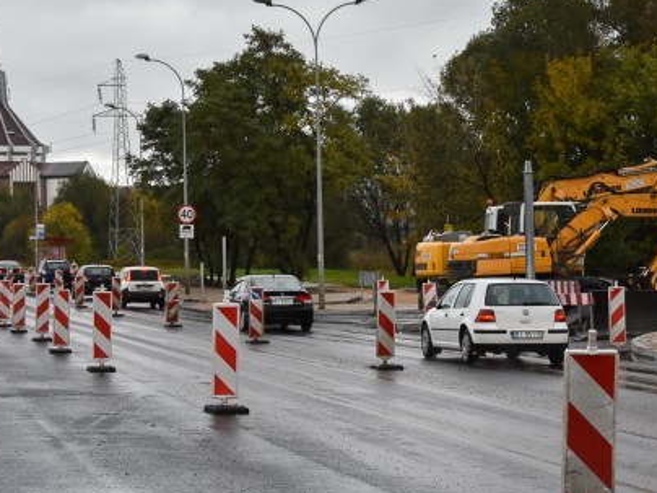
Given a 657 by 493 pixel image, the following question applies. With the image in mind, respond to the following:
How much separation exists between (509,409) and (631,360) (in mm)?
9953

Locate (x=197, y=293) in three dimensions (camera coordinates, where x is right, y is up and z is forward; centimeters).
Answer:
(-609, -220, 7136)

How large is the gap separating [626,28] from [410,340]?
39976 mm

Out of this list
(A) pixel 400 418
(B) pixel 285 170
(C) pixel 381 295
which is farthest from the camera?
(B) pixel 285 170

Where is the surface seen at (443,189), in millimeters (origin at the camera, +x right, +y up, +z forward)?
(5163, 2564, 68752)

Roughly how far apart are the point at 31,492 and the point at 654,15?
60544 millimetres

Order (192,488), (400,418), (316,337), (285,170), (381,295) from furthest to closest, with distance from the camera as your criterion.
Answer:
(285,170)
(316,337)
(381,295)
(400,418)
(192,488)

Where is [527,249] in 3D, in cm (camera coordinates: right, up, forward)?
(411, -7, 3140)

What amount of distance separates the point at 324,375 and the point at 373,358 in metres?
4.23

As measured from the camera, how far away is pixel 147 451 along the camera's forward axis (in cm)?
1310

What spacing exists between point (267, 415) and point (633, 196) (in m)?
20.4

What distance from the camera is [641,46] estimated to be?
6201 cm

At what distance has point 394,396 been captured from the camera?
18.8 meters

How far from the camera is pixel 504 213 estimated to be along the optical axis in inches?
1501

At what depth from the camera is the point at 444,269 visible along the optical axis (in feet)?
136

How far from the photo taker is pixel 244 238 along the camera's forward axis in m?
69.3

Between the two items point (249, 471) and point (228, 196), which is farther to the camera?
point (228, 196)

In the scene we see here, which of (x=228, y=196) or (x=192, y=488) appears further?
(x=228, y=196)

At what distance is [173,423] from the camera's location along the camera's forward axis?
1546 centimetres

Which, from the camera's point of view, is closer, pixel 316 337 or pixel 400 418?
pixel 400 418

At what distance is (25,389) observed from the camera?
1968cm

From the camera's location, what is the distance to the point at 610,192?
35357 mm

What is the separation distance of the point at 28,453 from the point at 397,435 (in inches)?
136
